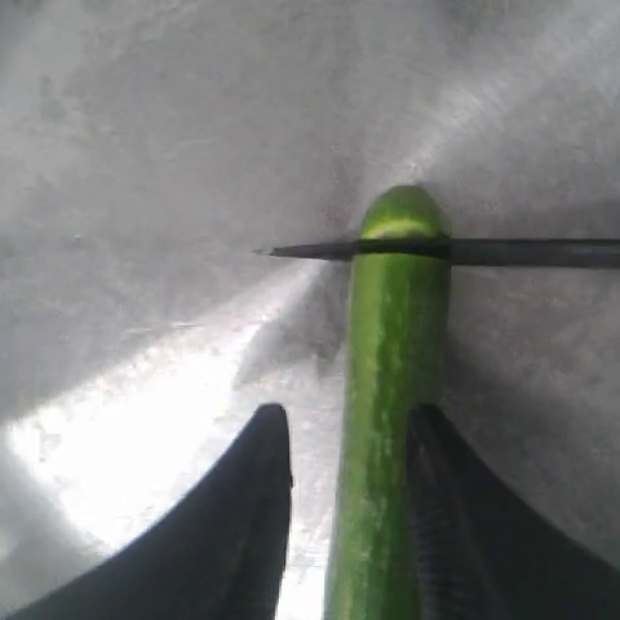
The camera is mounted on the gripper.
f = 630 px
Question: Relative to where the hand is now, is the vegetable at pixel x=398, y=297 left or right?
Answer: Should be right.

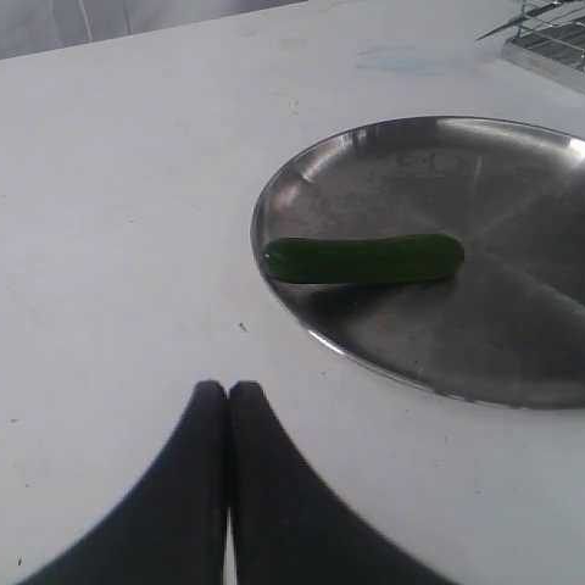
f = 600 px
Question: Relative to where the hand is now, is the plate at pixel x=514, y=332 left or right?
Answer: Should be right.

